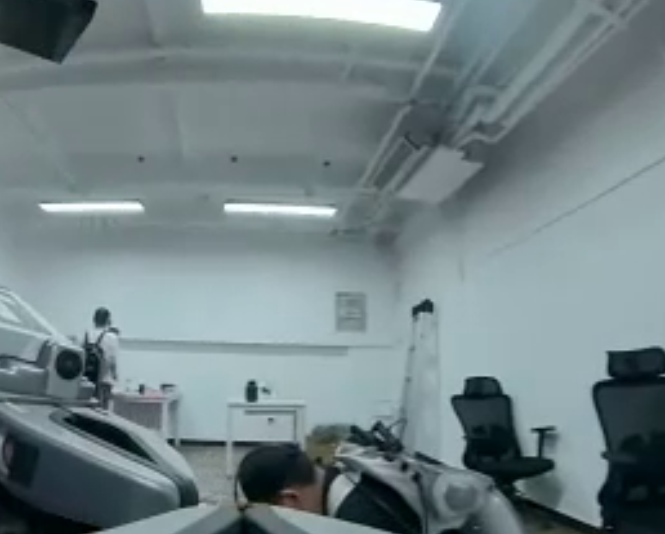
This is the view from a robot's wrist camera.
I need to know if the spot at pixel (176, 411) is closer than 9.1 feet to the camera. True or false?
false
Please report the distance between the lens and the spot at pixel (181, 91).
10.9 feet
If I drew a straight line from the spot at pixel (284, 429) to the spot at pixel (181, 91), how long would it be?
14.2 feet
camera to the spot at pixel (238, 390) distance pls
17.3 feet
